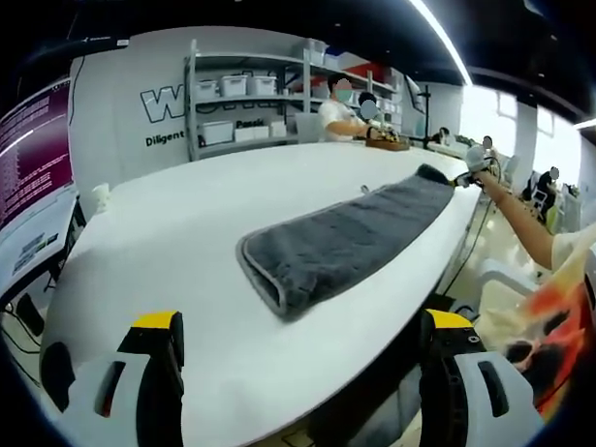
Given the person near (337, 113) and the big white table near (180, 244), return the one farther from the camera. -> the person
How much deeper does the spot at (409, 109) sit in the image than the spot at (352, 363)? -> 4.302 m
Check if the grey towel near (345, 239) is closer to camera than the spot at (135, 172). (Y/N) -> Y
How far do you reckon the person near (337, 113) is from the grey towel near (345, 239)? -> 1.561 m
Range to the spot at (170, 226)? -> 0.363 m
